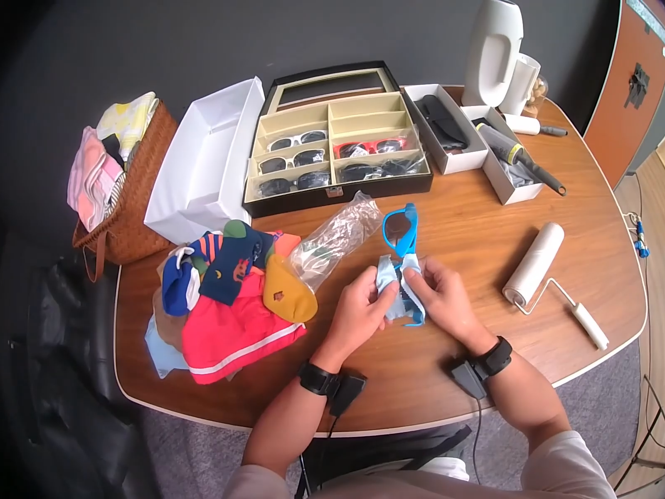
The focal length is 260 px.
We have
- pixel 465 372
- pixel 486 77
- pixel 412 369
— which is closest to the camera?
pixel 465 372

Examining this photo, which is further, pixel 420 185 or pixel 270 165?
pixel 270 165

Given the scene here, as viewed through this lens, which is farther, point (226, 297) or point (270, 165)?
point (270, 165)

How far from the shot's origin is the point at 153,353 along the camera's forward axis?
369 mm

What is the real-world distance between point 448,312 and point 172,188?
1.962 feet

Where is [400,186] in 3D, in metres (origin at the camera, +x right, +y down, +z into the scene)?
(0.115, -0.108, 0.419)

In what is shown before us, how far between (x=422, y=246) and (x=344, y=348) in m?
0.207

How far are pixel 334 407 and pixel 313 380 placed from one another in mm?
51

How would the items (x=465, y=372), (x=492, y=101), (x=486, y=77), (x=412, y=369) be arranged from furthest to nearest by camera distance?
(x=492, y=101) → (x=486, y=77) → (x=412, y=369) → (x=465, y=372)

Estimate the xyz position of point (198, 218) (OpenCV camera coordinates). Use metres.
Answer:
(-0.237, -0.054, 0.404)

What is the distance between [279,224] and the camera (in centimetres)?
46.7

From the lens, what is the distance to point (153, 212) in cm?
42.7

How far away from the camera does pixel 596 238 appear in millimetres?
332

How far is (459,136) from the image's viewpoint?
44.3cm

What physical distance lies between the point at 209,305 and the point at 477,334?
37.1cm

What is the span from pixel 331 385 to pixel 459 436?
1.157 feet

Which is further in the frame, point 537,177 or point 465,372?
point 537,177

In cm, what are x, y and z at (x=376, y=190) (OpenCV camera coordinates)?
(7.4, -10.1, 42.6)

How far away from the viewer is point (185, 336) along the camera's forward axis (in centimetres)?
31.2

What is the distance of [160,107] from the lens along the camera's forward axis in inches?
18.64

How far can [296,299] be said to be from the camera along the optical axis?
15.41 inches

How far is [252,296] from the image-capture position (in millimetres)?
378

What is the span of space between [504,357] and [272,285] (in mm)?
349
